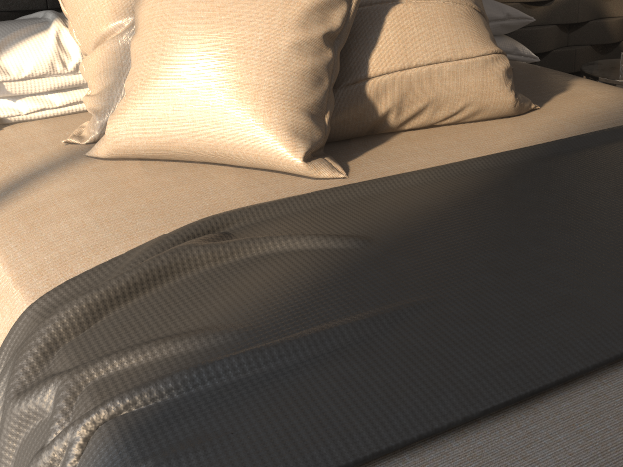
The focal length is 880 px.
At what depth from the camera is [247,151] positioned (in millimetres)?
1612

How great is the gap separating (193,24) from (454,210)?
0.63 metres

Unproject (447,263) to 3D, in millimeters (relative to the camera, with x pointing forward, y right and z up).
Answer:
(1206, 189, -42)

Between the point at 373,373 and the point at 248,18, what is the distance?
87 cm

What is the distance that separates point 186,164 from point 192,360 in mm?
727

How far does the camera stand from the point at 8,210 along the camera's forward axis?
5.35ft

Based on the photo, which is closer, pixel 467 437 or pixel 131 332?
pixel 467 437

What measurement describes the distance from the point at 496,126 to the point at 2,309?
42.2 inches

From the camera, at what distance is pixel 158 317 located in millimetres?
1147

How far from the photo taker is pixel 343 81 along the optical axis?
1769 millimetres

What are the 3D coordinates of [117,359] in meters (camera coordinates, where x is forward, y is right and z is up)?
(1.07, -0.23, -0.15)

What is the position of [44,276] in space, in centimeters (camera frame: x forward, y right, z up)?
(137, -40, -6)

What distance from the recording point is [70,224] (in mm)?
1512

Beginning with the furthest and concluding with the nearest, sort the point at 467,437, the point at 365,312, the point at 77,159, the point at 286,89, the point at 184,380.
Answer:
1. the point at 77,159
2. the point at 286,89
3. the point at 365,312
4. the point at 184,380
5. the point at 467,437

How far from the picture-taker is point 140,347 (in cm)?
108

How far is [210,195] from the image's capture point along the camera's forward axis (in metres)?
1.55

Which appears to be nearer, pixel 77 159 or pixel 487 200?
pixel 487 200

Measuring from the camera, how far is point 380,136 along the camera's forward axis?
1.86 metres

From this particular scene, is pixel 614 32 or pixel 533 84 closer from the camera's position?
pixel 533 84

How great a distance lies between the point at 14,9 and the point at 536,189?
158 centimetres

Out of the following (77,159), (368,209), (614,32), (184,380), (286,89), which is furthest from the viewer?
(614,32)

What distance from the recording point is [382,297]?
113 centimetres

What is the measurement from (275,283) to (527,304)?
0.33 m
